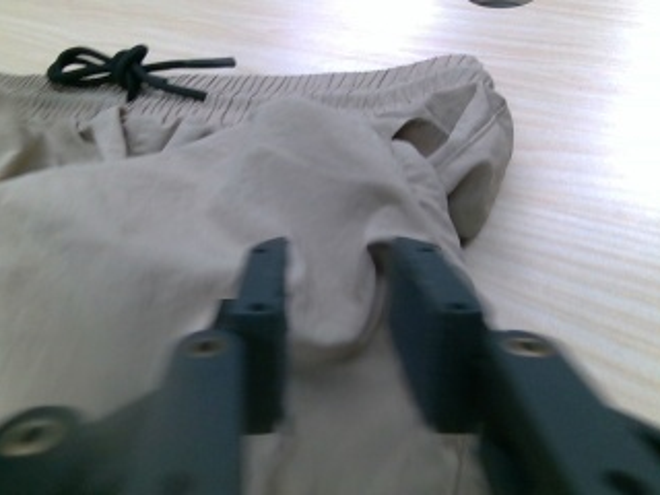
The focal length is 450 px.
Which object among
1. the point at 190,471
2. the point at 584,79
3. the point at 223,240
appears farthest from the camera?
the point at 584,79

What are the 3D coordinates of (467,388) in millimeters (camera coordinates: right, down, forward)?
(23, 24, 78)

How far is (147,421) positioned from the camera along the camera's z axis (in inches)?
2.13

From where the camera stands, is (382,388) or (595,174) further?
(595,174)

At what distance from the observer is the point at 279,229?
6.27 inches

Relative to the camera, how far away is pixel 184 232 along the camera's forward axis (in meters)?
0.17

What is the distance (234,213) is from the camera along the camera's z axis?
0.17 meters

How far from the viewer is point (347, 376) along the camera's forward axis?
124 millimetres

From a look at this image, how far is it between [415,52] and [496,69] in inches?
2.00

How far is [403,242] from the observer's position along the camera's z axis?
0.11 m

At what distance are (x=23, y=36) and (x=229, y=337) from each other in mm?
430

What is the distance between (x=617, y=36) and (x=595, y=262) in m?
0.17

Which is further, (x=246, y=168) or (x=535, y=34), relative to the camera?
(x=535, y=34)

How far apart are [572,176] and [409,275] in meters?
0.16

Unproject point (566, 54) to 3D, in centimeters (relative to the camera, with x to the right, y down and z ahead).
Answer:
(13.9, -11.4, 27.2)

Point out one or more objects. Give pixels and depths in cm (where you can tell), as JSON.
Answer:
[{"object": "drawstring", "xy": [120, 67], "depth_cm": 25.7}, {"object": "shorts", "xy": [318, 300]}]

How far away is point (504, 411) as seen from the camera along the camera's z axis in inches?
2.54

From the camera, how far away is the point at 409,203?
0.16 m
